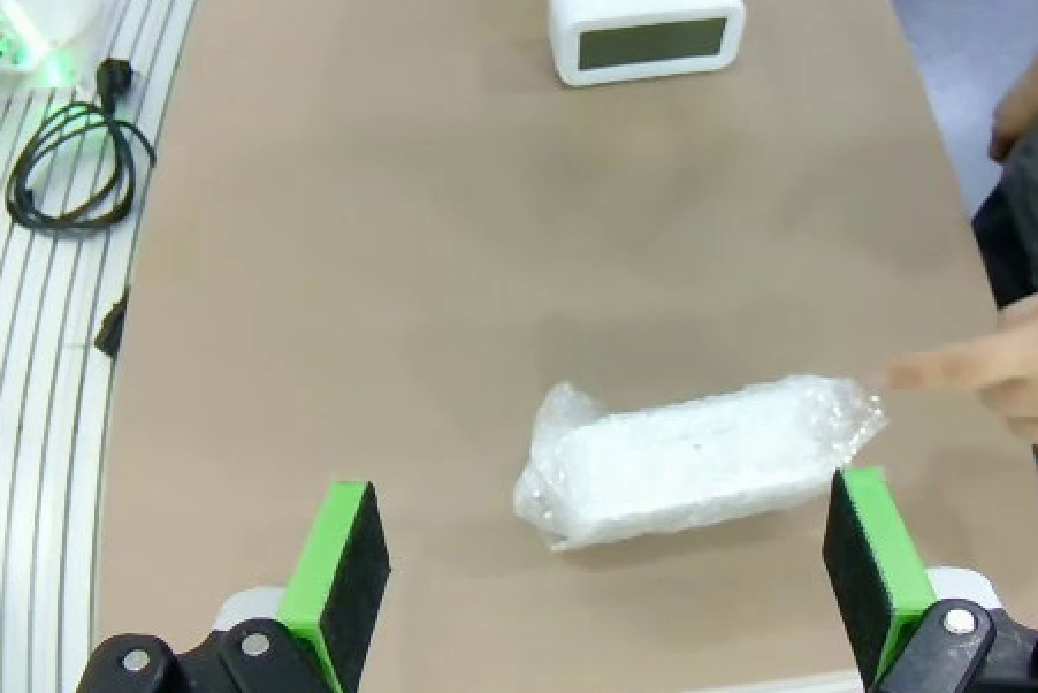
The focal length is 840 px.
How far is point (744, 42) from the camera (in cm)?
64.5
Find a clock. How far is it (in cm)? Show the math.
Location: (654, 21)
Edge pixels: (551, 33), (743, 10)
Size in the image = √((743 − 551)² + (33 − 10)²) = 193 px
Actual size ≈ 13.8 cm
Distance from the camera = focal length × actual size ÷ size in the image = 840 × 13.8 ÷ 193 = 60.1 cm
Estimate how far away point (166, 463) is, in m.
0.460
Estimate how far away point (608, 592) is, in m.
0.444
